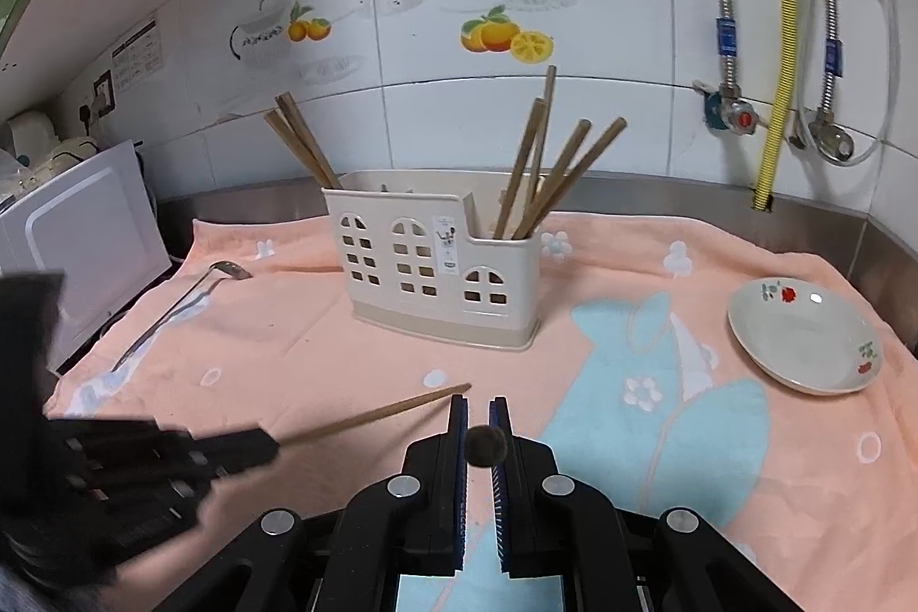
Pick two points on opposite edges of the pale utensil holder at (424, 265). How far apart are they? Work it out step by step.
True span ≈ 15.7 cm
Opposite edges: (428, 337), (433, 170)
Span in the image = sqrt((433 - 428)^2 + (337 - 170)^2) = 167 px
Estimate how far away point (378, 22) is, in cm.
37.4
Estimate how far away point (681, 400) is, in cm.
29.4
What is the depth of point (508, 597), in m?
0.183
